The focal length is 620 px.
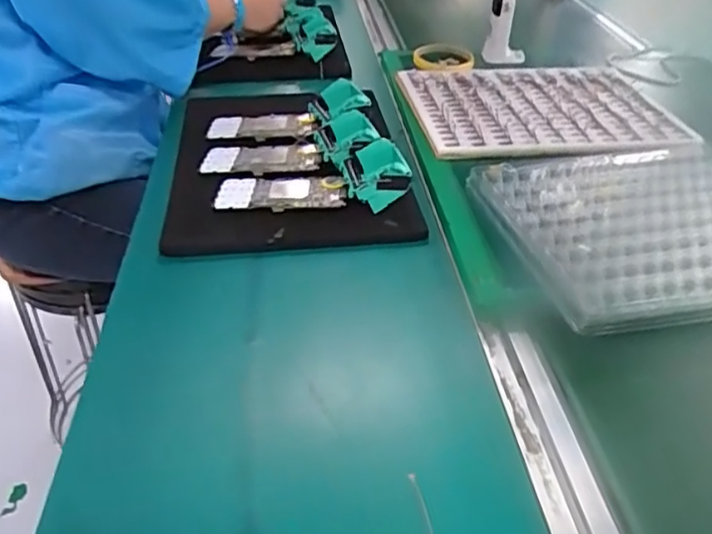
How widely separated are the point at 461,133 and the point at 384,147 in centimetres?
13.6

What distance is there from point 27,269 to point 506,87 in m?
0.763

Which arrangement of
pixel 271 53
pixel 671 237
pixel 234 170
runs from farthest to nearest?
pixel 271 53
pixel 234 170
pixel 671 237

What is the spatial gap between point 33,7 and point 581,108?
0.720 m

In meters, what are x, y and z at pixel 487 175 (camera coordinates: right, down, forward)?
(0.136, -0.096, 0.655)

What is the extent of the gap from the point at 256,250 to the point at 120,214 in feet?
1.316

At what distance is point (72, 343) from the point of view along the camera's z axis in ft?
4.854

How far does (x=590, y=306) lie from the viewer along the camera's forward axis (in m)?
0.488

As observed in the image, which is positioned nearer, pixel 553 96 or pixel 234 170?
pixel 234 170

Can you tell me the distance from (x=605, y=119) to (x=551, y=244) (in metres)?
0.333

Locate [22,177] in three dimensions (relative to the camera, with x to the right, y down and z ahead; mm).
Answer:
(-450, -121, 830)

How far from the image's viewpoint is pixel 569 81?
90.7cm

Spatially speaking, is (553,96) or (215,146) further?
(553,96)

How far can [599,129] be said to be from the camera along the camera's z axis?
0.782 m

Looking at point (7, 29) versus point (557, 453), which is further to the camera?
point (7, 29)

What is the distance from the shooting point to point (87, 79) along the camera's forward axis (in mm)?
874

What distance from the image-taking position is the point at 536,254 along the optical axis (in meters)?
0.546

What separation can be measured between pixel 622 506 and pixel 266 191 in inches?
17.54

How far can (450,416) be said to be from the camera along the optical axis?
617 mm

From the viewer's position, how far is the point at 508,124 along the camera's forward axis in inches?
30.78

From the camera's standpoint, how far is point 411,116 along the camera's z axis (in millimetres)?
834

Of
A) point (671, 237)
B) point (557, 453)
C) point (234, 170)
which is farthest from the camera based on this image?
point (234, 170)

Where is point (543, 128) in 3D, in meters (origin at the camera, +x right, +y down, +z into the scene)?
(0.232, -0.171, 0.780)
